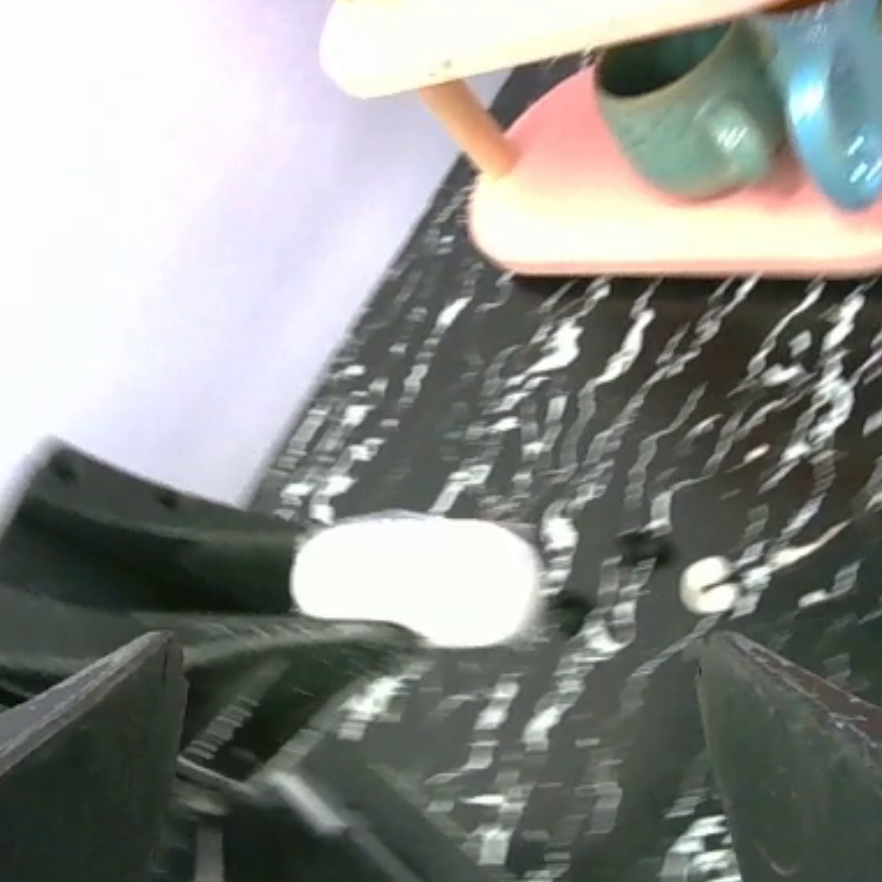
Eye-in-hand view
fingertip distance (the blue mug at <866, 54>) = 38.1 cm
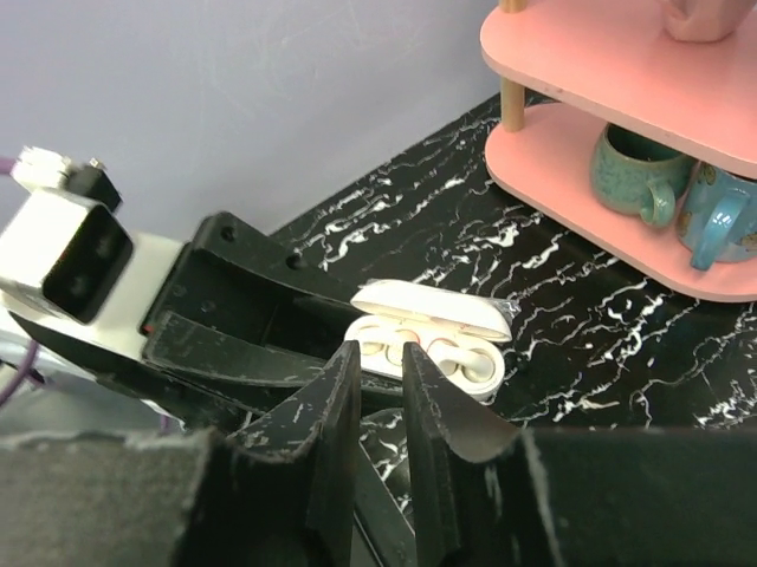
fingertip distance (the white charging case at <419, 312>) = 3.8 cm
